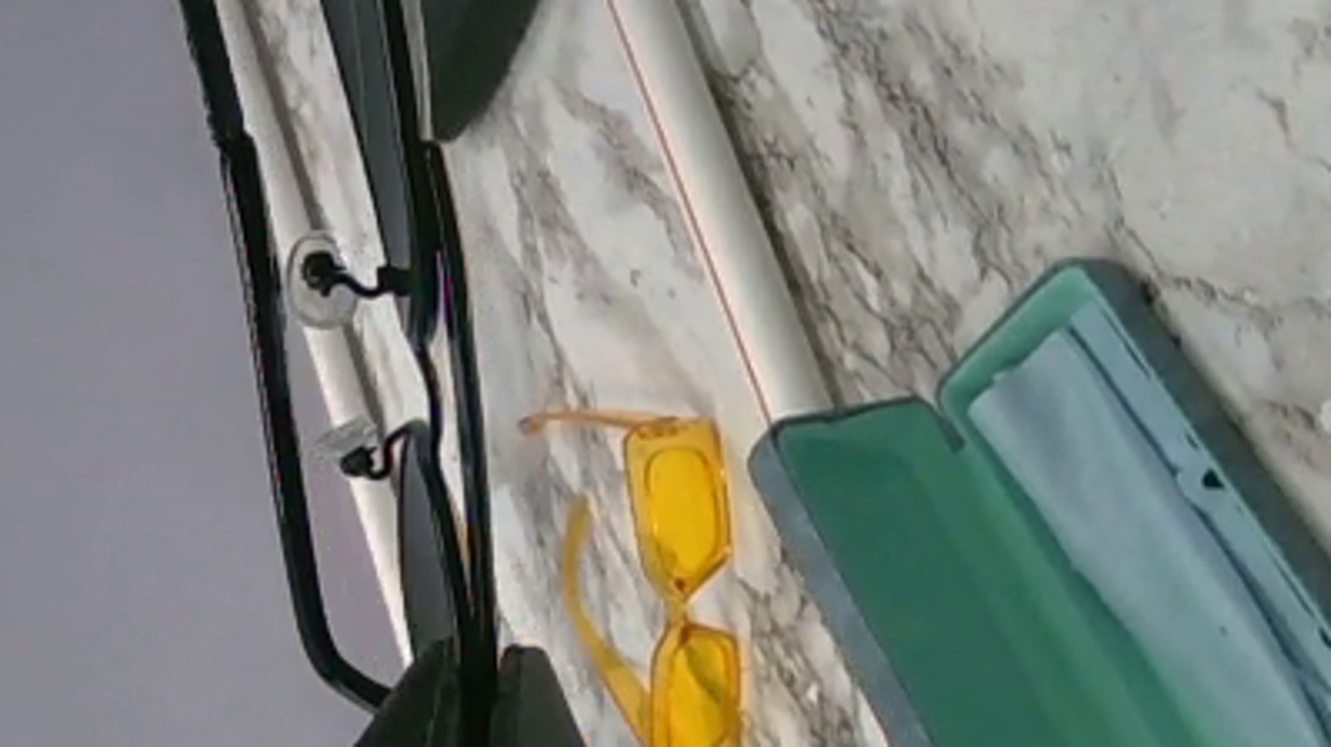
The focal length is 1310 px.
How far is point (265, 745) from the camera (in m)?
0.739
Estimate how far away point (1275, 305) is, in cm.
31.8
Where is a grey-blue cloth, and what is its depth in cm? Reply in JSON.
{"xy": [1082, 428], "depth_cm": 35.9}
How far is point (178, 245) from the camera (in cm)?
82.1
